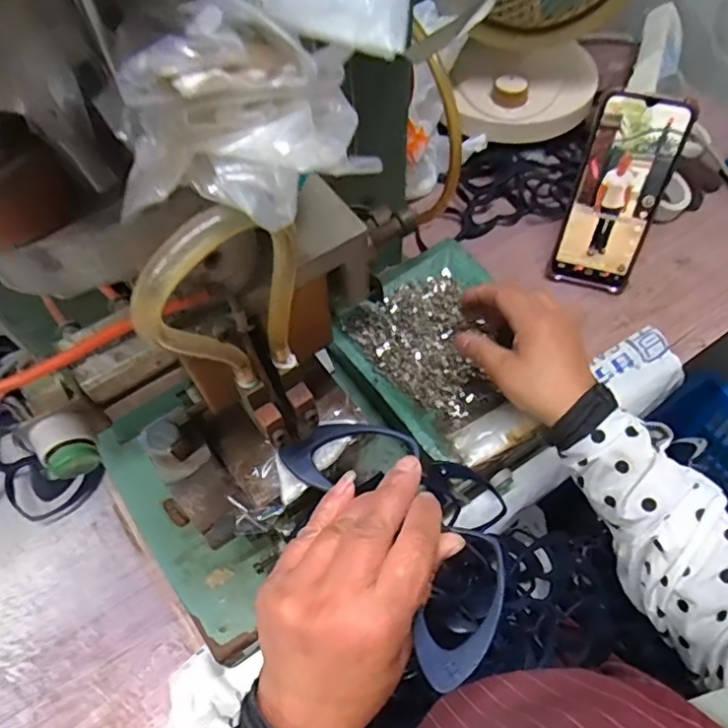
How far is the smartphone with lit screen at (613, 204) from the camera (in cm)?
53.0
